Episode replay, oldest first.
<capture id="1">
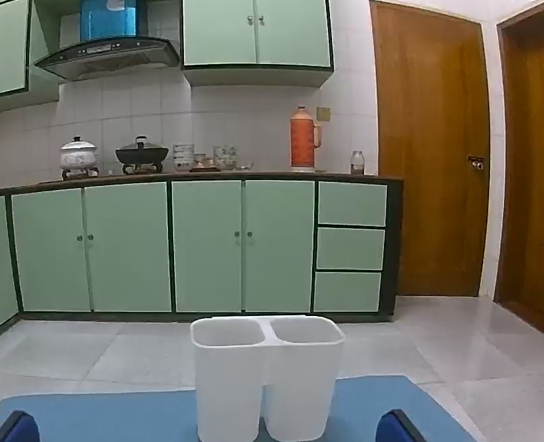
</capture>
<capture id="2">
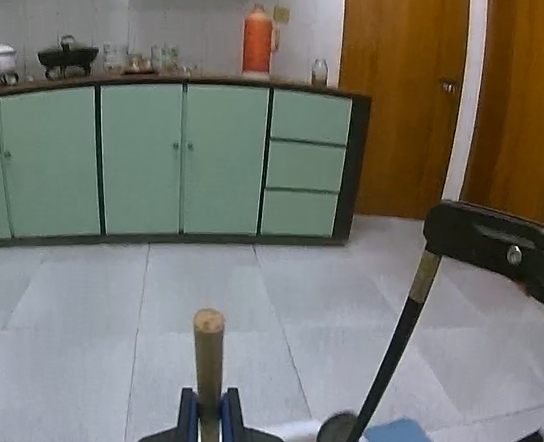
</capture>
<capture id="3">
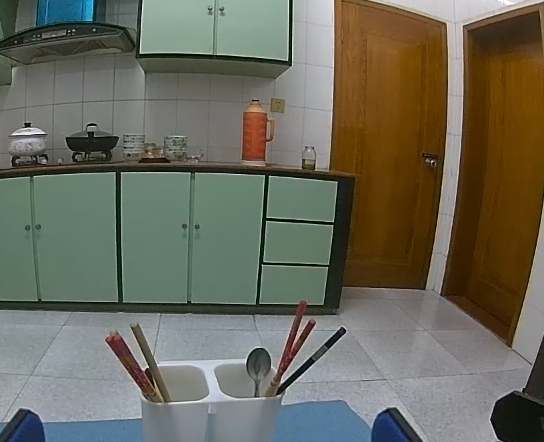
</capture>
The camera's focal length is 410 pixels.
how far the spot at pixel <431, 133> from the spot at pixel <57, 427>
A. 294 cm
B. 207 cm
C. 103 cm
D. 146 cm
A
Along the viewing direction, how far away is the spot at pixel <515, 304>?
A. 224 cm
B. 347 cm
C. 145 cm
A
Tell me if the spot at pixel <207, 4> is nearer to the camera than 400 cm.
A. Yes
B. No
A
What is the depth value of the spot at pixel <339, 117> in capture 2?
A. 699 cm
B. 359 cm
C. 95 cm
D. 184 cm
D
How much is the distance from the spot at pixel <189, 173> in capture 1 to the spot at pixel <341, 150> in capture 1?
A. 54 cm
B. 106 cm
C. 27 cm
B
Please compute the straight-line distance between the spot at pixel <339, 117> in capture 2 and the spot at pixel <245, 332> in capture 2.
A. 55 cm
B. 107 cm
B
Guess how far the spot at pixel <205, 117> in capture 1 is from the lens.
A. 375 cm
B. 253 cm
B
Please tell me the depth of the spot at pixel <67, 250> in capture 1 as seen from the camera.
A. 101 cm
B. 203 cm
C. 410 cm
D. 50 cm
B
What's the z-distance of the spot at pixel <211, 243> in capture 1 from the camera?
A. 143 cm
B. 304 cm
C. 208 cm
C
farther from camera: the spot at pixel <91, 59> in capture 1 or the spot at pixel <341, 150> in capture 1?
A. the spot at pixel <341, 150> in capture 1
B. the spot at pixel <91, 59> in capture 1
A
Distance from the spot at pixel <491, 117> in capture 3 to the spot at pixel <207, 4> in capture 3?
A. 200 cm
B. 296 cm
A
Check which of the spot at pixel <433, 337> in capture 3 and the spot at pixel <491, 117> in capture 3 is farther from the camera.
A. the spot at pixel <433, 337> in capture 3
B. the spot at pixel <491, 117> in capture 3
B
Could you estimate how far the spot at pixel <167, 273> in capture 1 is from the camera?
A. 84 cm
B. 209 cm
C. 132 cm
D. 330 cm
B
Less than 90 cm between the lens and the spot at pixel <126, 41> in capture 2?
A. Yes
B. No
B
